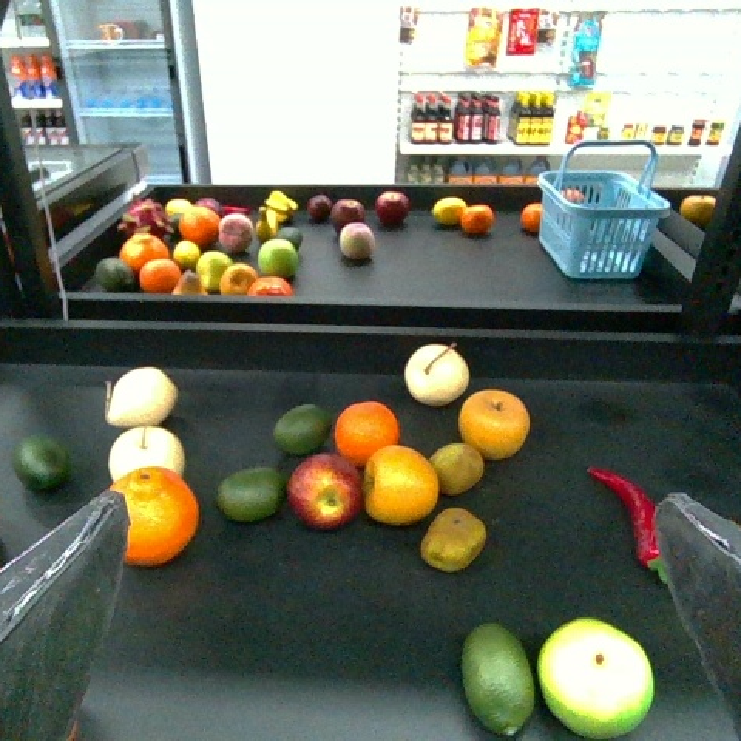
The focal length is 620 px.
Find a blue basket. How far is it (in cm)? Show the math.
Pixel: (595, 223)
Opposite edges: (544, 210), (669, 210)
Span in the image = 669 - 544 = 125 px
Real span: about 27.0 cm
Distance from the camera = focal length * real span / span in the image = 620 * 27.0 / 125 = 133.9 cm
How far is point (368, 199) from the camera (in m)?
1.77
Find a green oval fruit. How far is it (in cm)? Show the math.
Pixel: (497, 676)
Opposite edges: (463, 688), (532, 671)
Span in the image = sqrt((532 - 463)^2 + (688 - 671)^2) = 71 px
Real span: about 5.7 cm
Distance from the camera = focal length * real span / span in the image = 620 * 5.7 / 71 = 49.8 cm
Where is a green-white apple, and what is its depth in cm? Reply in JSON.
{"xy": [595, 676], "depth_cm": 46.9}
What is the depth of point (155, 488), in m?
0.60
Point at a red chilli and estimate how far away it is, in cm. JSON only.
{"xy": [639, 508], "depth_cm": 66.8}
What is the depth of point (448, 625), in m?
0.57
